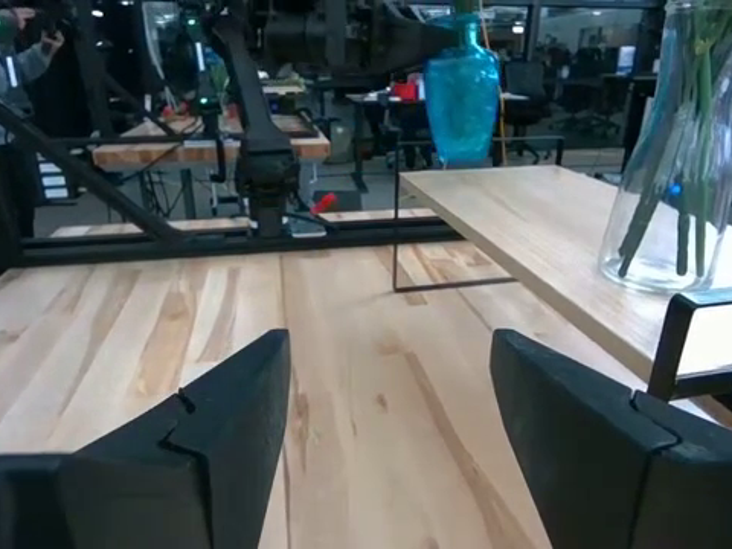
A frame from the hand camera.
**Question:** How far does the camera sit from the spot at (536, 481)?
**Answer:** 0.087 m

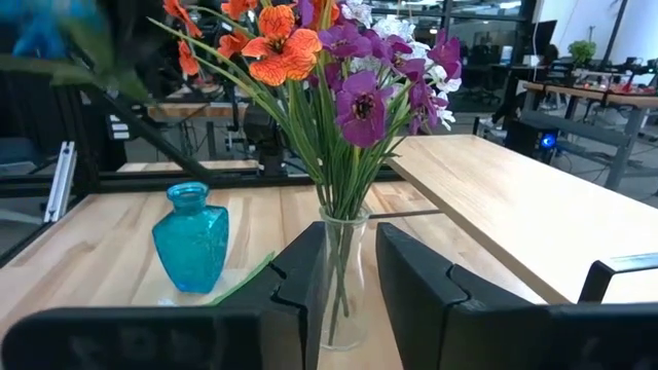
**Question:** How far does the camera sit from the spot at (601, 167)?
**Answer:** 2.981 m

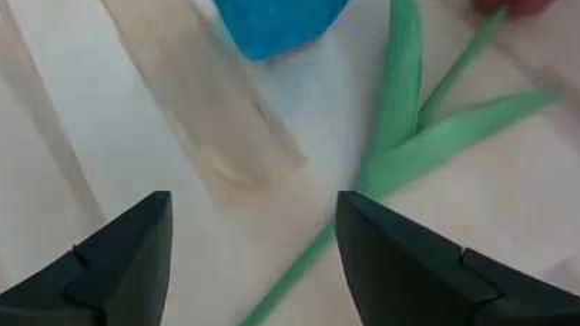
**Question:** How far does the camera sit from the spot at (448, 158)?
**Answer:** 0.196 m

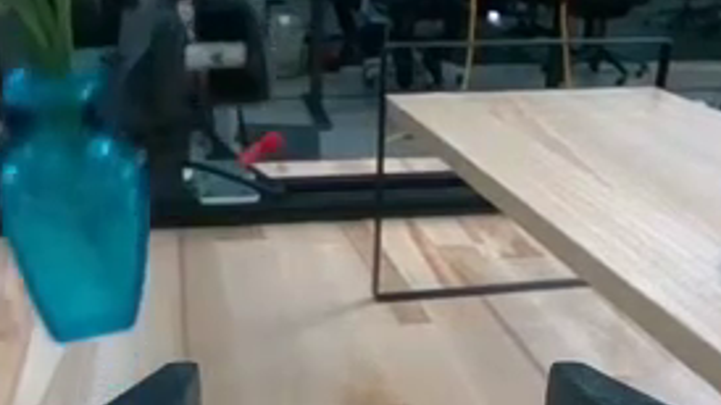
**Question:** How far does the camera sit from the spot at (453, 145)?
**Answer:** 0.453 m

